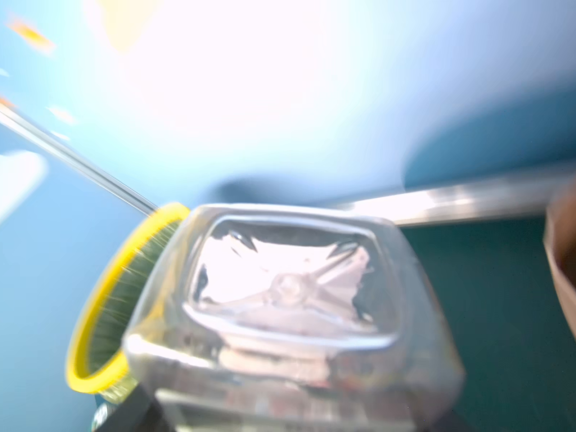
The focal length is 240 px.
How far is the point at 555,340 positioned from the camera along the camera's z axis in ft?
1.047

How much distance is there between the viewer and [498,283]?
37.2cm

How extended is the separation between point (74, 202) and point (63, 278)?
0.642 feet

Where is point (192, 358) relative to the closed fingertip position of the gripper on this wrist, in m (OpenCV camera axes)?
(-0.016, -0.010, -0.035)

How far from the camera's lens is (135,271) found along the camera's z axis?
473 mm

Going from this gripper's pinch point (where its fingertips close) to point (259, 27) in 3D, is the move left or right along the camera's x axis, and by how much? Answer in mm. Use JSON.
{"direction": "left", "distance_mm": 24}

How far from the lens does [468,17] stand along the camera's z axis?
0.220 metres

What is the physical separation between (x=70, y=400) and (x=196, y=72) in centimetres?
84.4

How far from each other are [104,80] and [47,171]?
411mm

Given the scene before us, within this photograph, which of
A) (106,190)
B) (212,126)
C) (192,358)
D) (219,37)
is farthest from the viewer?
(106,190)

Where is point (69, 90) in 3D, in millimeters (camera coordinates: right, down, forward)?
(-430, -230, 427)

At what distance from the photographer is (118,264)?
1.506ft

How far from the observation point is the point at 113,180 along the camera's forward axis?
698 millimetres

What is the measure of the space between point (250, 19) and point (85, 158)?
65.9cm

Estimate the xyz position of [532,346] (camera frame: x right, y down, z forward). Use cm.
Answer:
(29.1, 14.5, 32.6)

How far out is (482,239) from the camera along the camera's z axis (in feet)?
1.345

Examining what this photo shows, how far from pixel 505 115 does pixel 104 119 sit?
67.4 centimetres

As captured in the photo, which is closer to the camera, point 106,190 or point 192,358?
point 192,358

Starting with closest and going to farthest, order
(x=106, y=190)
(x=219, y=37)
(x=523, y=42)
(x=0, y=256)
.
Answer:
1. (x=523, y=42)
2. (x=219, y=37)
3. (x=0, y=256)
4. (x=106, y=190)

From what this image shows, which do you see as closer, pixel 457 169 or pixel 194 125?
pixel 457 169

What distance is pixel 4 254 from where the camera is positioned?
1.766 ft

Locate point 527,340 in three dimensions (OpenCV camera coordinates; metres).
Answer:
(0.290, 0.140, 0.331)

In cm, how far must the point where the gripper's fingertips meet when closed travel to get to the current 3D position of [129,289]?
48.7

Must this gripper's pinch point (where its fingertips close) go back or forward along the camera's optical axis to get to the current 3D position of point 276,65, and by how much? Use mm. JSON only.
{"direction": "forward", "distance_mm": 203}

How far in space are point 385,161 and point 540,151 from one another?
0.584 feet

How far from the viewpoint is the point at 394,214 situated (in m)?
0.429

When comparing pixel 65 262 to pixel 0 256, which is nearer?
pixel 0 256
